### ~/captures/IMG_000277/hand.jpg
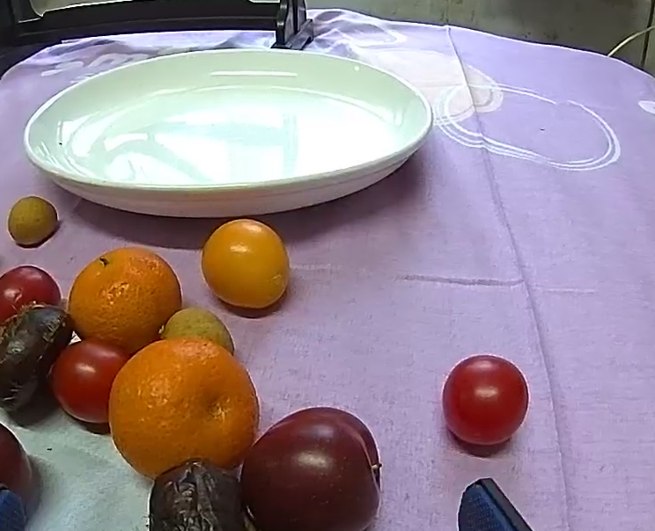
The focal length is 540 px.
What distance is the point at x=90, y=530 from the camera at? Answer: 13.9 centimeters
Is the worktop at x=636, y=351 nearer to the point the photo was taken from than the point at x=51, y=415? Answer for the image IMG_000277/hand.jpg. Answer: no
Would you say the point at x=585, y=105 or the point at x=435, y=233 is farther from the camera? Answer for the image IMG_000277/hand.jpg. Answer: the point at x=585, y=105
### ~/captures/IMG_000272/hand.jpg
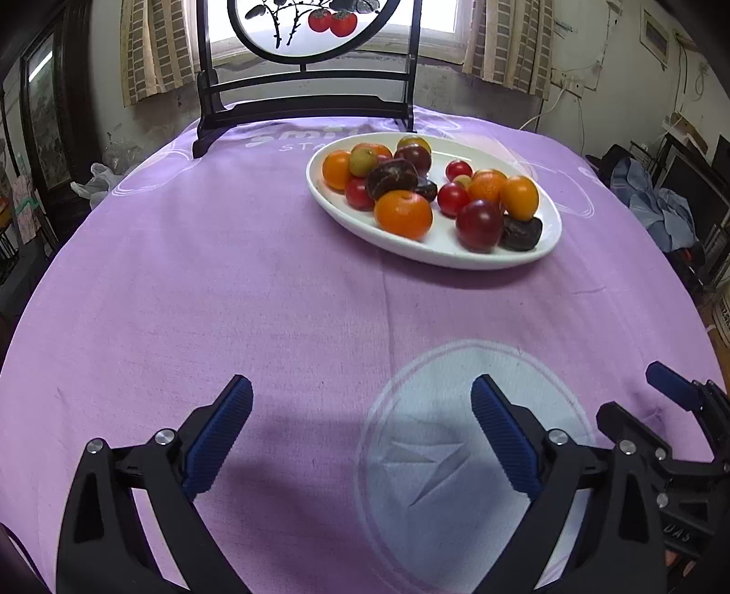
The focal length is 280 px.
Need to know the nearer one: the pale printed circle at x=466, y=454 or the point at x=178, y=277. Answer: the pale printed circle at x=466, y=454
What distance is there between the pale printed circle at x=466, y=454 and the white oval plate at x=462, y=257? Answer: 11.5 centimeters
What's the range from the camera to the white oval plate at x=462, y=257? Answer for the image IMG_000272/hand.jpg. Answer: 16.6 centimeters
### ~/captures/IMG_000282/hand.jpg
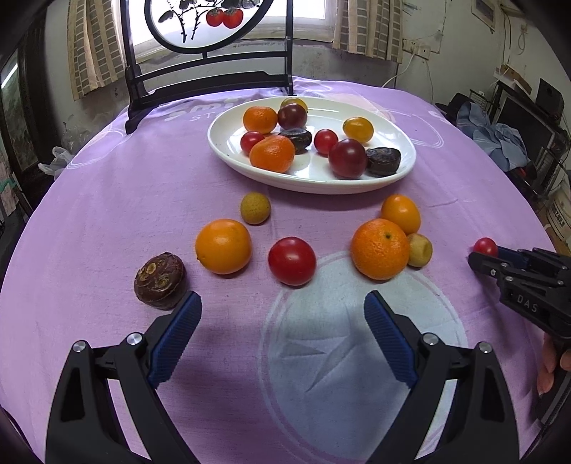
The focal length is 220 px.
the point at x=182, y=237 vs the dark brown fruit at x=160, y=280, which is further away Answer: the point at x=182, y=237
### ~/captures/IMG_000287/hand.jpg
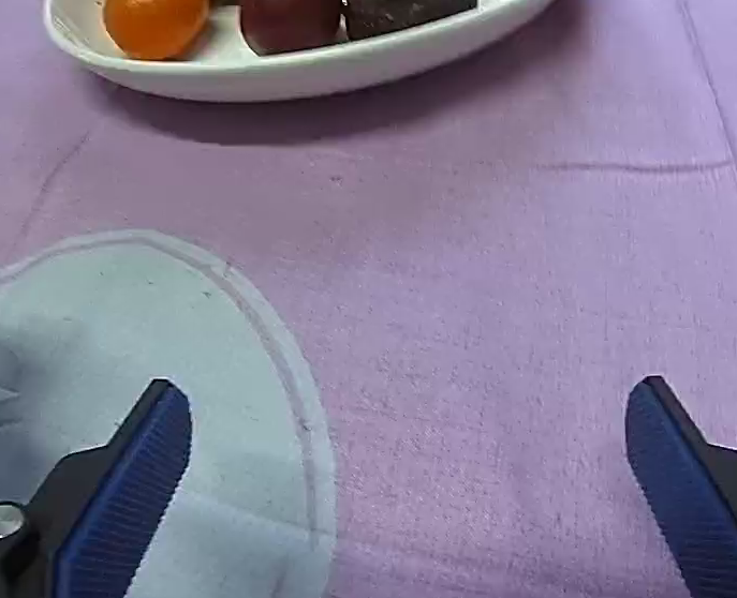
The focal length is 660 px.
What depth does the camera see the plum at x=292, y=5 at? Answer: 20.9 centimeters
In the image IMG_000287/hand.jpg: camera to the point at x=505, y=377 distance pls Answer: 15.9 centimeters
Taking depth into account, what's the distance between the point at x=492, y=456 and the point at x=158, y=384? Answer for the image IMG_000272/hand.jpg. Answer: 20.1 centimeters
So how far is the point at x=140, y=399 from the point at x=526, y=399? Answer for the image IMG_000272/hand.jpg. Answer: 24.0 centimeters
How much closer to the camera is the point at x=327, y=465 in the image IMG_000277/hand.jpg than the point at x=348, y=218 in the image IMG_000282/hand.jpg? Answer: 5.7 centimeters
